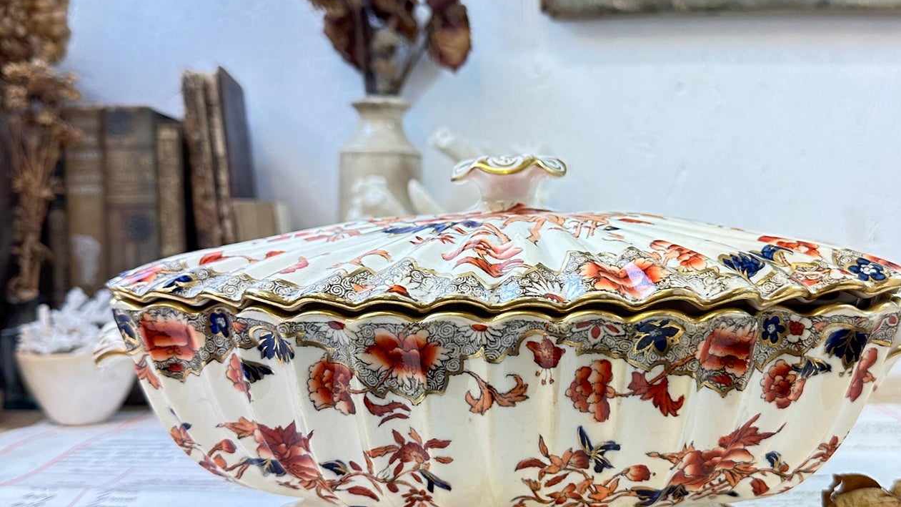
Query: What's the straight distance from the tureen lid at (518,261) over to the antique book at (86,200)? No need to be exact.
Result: ~421 millimetres
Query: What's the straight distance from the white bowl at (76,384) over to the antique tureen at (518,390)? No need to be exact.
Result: ~398 millimetres
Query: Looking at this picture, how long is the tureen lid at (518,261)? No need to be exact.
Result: ~268 millimetres
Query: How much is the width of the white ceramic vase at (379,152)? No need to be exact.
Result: ~52 millimetres
